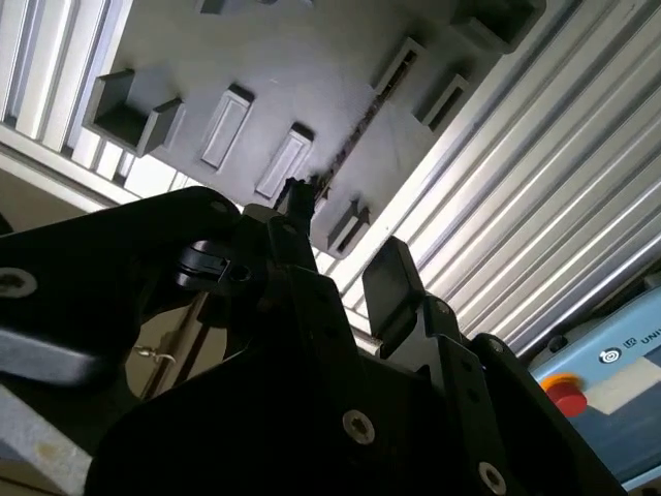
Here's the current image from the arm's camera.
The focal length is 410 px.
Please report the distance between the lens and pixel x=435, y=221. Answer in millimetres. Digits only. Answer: 319
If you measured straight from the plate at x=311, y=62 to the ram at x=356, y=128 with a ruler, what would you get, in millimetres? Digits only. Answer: 51
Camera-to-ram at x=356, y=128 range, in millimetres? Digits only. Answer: 277
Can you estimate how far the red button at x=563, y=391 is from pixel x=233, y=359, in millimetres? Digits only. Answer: 346
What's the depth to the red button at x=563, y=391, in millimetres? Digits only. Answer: 333
